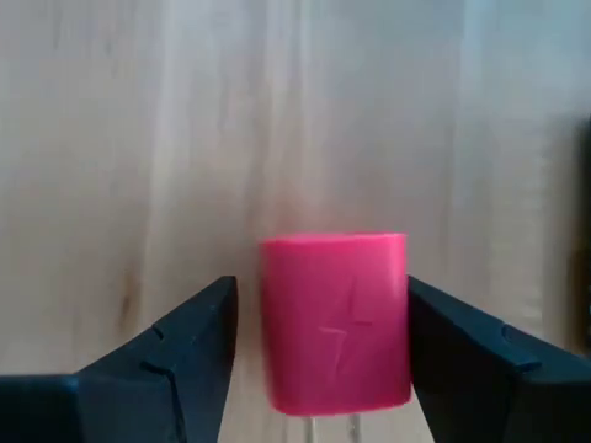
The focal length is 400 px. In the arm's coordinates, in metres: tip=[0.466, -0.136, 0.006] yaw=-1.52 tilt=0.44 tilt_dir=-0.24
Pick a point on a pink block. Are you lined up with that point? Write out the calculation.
Pink block: pixel (336, 321)
Going straight down, the gripper lands at: (322, 289)
Offset right in the picture: about -0.002 m
Offset up in the picture: about -0.004 m
Picture right, in the arm's axes = (cos(yaw), sin(yaw)) = (cos(-1.52), sin(-1.52)) = (0.051, -0.999)
Picture up, in the arm's axes = (-sin(yaw), cos(yaw)) = (0.999, 0.051)
Move = offset right * picture right + offset up * picture up = -0.002 * (0.051, -0.999) + (-0.004) * (0.999, 0.051) = (-0.004, 0.002) m
New position = tip + move = (0.466, -0.136) + (-0.004, 0.002) = (0.462, -0.134) m
Distance to move = sqrt((-0.004)^2 + 0.002^2) = 0.004 m
Lined up (within 0.02 m)? 0.004 < 0.02, so yes
